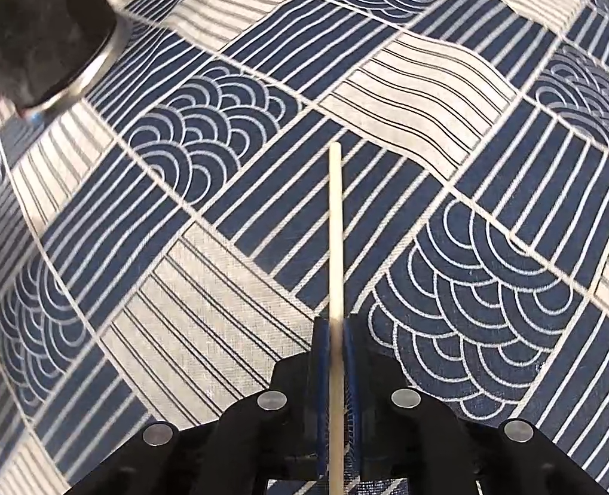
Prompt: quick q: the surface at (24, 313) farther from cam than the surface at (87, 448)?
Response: Yes

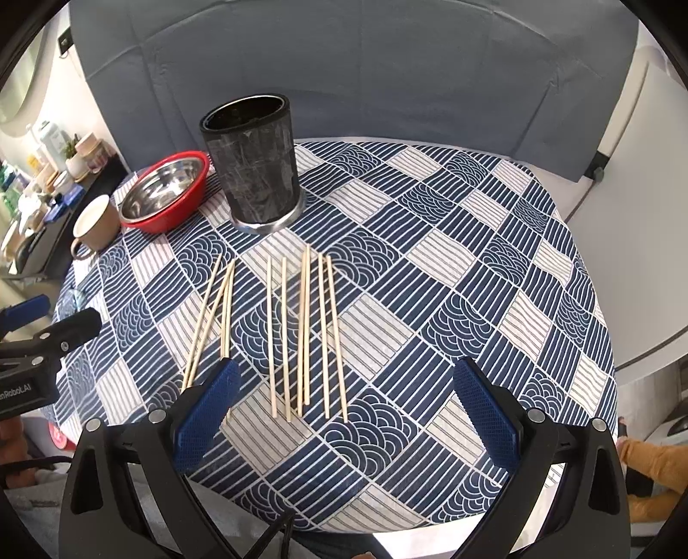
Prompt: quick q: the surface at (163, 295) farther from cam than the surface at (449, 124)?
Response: No

